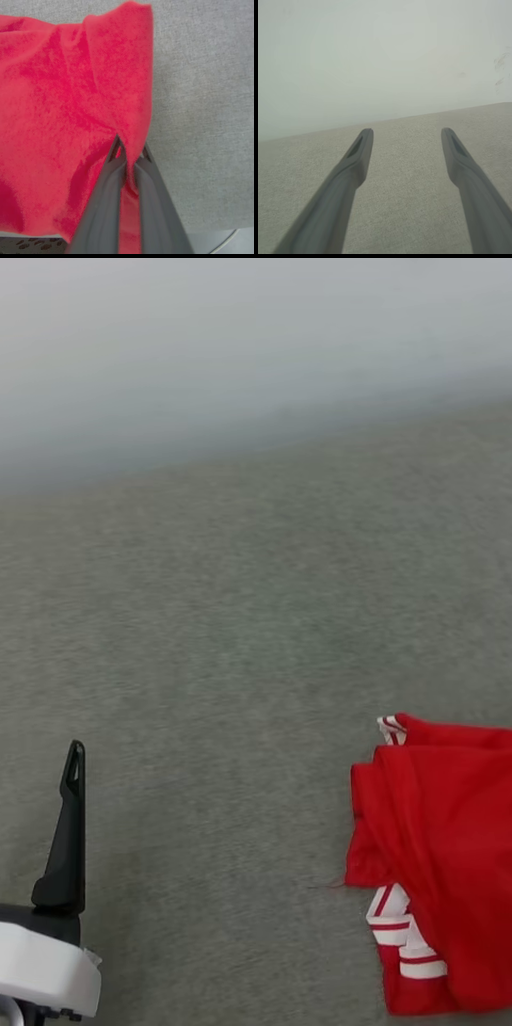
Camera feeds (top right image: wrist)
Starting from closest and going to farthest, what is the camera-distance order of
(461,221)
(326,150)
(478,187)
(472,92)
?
1. (478,187)
2. (461,221)
3. (326,150)
4. (472,92)

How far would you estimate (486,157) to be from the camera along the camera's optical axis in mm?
287

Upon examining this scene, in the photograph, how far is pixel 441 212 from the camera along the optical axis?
0.212 metres

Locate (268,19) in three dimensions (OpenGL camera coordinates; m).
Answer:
(-0.280, 0.259, -0.442)

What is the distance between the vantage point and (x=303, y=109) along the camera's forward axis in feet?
1.833

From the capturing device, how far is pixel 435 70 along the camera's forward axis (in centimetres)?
59.4

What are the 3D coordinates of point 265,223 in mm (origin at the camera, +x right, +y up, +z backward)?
(-141, -115, -227)

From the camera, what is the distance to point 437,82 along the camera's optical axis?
61.7 cm

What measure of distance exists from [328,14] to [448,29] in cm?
36.5

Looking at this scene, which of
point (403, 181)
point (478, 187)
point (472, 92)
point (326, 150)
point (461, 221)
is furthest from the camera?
point (472, 92)

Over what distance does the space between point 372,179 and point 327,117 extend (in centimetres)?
37.3

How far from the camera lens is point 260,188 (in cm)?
27.7

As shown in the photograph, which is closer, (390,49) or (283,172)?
(283,172)

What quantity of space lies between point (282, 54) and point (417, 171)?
1.505 feet

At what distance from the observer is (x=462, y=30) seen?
54.7cm

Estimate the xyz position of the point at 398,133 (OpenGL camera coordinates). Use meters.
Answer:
(0.029, -0.014, -0.379)

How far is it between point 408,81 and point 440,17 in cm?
22.6

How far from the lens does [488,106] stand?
487 mm

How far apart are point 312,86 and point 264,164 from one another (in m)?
0.276

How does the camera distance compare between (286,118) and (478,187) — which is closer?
(478,187)

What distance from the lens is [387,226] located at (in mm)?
205

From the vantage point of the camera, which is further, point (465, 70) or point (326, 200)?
point (465, 70)

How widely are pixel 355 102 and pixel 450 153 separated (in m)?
0.524
